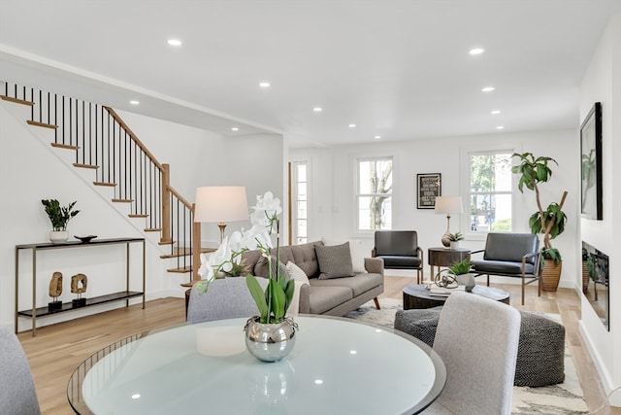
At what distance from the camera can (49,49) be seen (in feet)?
11.3

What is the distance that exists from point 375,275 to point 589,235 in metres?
2.23

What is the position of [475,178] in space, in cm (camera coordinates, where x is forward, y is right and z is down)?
(768, 285, -50)

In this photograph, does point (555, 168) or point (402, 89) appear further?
point (555, 168)

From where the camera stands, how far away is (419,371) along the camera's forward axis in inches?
55.8

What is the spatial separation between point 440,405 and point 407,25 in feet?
7.92

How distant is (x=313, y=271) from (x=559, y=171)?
4.55 metres

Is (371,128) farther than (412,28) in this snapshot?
Yes

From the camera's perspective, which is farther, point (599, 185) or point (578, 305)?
point (578, 305)

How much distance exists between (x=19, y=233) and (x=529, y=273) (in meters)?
5.96

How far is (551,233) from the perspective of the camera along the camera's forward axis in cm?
677

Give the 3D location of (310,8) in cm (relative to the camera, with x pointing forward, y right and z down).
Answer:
(277, 0, -124)

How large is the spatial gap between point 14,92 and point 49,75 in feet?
5.92

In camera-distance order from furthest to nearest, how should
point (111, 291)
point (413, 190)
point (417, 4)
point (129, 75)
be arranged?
point (413, 190)
point (111, 291)
point (129, 75)
point (417, 4)

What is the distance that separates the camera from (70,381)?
1378 mm

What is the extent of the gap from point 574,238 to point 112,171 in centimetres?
730

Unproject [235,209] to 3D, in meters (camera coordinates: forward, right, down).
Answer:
(3.41, -0.58, 0.01)

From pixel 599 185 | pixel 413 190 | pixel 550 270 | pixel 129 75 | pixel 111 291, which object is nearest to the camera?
pixel 599 185

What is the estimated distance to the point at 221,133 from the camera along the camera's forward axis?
7227 millimetres

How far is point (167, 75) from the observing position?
13.6 feet

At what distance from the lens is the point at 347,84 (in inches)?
175

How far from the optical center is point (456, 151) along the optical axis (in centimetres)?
778

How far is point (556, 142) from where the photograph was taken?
7.06 meters
